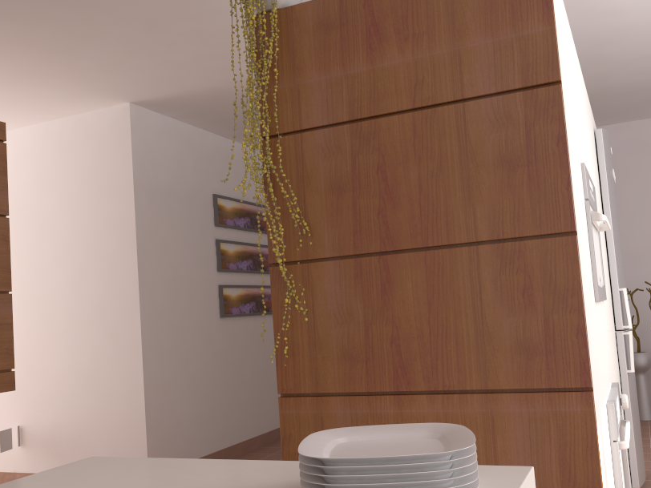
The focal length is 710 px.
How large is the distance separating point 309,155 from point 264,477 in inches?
49.7

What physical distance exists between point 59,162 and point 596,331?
3824 mm

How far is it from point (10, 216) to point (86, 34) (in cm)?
200

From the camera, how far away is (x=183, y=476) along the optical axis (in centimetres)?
112

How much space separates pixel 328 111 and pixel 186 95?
265cm

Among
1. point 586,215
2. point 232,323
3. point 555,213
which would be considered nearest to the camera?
point 555,213

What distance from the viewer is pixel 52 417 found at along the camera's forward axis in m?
4.73

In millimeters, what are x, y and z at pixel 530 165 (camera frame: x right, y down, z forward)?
(544, -208, 1903)

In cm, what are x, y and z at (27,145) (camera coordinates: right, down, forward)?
(-209, -69, 497)

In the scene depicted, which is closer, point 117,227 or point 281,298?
point 281,298

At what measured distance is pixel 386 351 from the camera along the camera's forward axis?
6.67ft

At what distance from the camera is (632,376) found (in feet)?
12.1

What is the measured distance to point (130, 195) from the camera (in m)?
4.58

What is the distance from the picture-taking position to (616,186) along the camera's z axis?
6.22m

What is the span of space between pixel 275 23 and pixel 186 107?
2.72 m

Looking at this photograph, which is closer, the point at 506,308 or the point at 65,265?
the point at 506,308

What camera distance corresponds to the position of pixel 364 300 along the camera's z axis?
6.78 feet

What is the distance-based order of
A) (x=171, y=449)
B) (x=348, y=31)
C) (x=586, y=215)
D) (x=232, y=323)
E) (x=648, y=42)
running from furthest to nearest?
(x=232, y=323) > (x=171, y=449) > (x=648, y=42) > (x=586, y=215) > (x=348, y=31)

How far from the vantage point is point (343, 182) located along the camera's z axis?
6.94 ft

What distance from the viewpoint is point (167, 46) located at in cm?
375

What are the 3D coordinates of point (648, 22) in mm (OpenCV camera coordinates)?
(1768, -1212, 3952)

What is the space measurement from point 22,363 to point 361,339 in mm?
3607

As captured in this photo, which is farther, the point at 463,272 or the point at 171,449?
the point at 171,449
